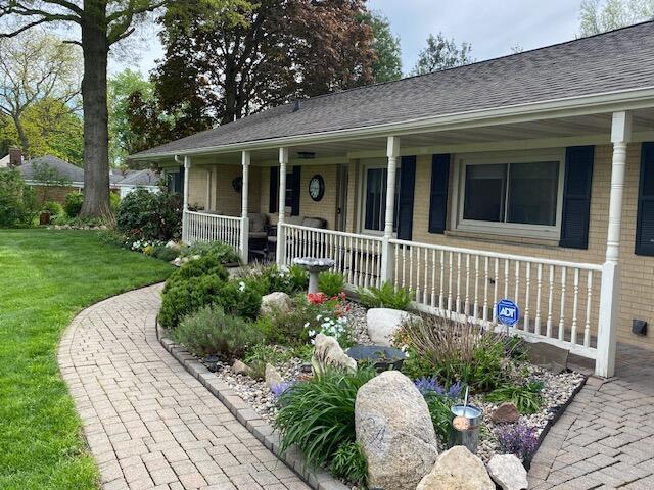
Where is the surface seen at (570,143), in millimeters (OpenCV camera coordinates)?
(3090, -1289, 7109)

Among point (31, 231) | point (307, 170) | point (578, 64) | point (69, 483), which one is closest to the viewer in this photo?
point (69, 483)

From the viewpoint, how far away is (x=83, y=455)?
12.1 ft

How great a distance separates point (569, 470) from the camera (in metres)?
3.54

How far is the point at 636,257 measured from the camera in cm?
641

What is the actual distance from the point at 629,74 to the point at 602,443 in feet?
11.5

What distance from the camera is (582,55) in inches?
304

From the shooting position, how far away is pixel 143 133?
27188mm

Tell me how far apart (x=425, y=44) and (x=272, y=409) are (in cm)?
3816

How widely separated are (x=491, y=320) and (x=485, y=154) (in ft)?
8.84

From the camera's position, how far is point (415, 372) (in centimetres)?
494

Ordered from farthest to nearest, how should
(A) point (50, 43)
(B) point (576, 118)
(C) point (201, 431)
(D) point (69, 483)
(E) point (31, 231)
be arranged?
(A) point (50, 43) > (E) point (31, 231) > (B) point (576, 118) > (C) point (201, 431) > (D) point (69, 483)

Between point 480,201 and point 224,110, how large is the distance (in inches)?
844

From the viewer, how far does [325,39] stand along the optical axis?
25938mm

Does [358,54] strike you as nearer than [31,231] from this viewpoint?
No

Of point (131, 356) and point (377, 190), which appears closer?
point (131, 356)

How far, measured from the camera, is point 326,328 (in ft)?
19.2

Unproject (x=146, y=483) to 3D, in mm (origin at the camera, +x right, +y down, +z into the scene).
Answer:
(-1094, 1448, 3402)

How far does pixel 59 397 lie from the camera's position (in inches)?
186

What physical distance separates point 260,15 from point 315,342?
24355 millimetres

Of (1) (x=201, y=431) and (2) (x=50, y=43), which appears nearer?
(1) (x=201, y=431)

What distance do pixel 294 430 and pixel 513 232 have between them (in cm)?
540

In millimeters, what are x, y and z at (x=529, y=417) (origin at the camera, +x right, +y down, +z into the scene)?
(1547, 1313, 4277)
